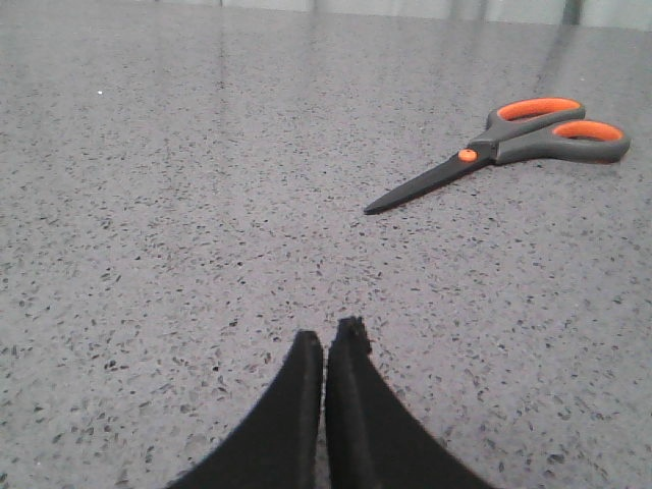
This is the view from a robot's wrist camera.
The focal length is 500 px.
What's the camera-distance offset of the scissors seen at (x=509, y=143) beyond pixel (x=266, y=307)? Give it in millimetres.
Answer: 112 mm
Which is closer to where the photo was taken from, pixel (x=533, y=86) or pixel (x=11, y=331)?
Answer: pixel (x=11, y=331)
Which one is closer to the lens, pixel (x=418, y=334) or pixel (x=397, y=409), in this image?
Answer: pixel (x=397, y=409)
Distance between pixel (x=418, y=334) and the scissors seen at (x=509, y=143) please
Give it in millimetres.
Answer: 165 mm
